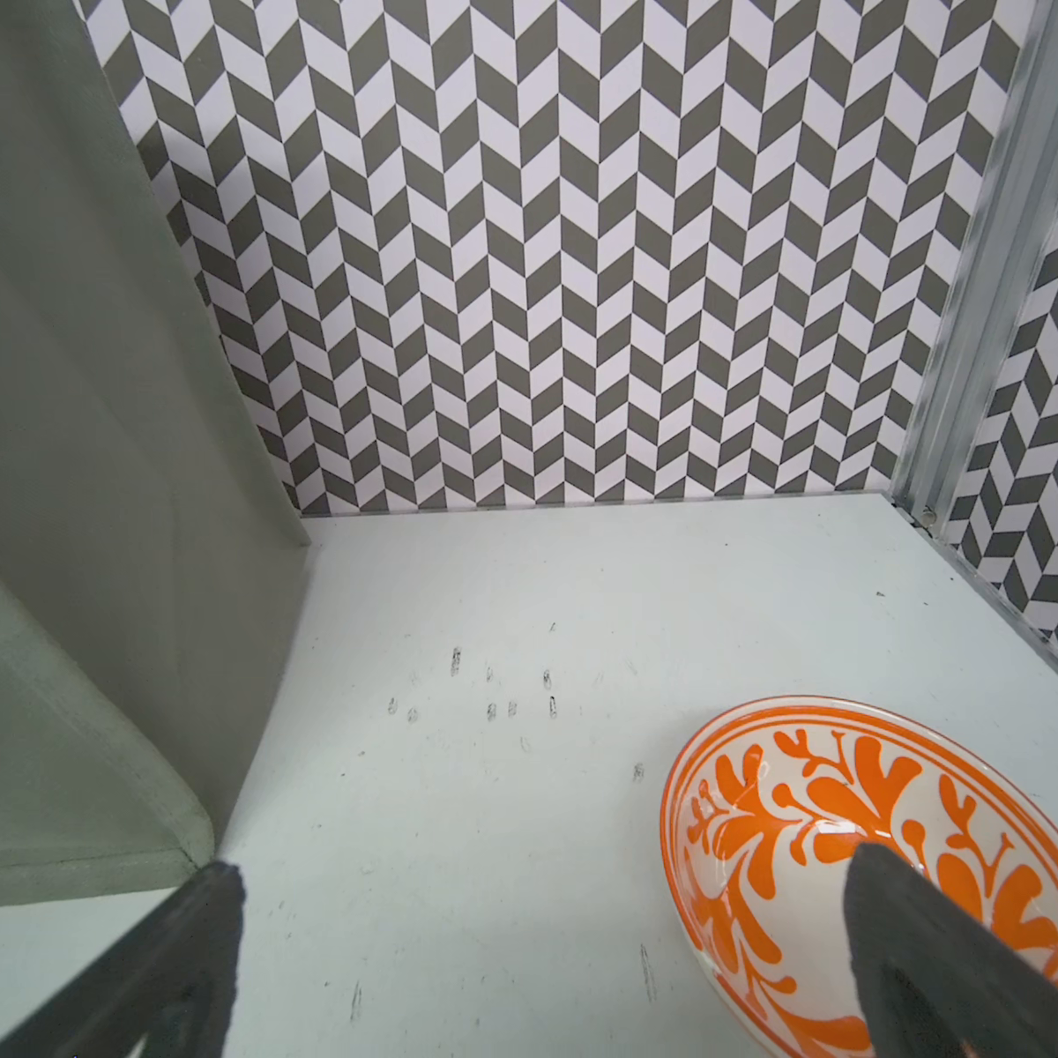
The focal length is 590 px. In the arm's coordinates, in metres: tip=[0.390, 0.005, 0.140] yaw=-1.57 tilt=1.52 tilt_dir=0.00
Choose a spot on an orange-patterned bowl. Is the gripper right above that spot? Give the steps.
Orange-patterned bowl: pixel (800, 777)
Going straight down, the gripper lands: below the image
Error right in the image ≈ 0.107 m
Error up in the image ≈ 0.101 m
Image right, in the arm's axes = (cos(yaw), sin(yaw)) = (cos(-1.57), sin(-1.57)) = (0.001, -1.000)
Image up, in the arm's axes = (-sin(yaw), cos(yaw)) = (1.000, 0.001)
Move = error right * image right + error up * image up = 0.107 * (0.001, -1.000) + 0.101 * (1.000, 0.001) = (0.101, -0.107) m
New position = tip + move = (0.390, 0.005) + (0.101, -0.107) = (0.491, -0.102) m
Distance to move = sqrt(0.101^2 + (-0.107)^2) = 0.147 m
Lined up (within 0.02 m)? 0.147 >= 0.02, so no
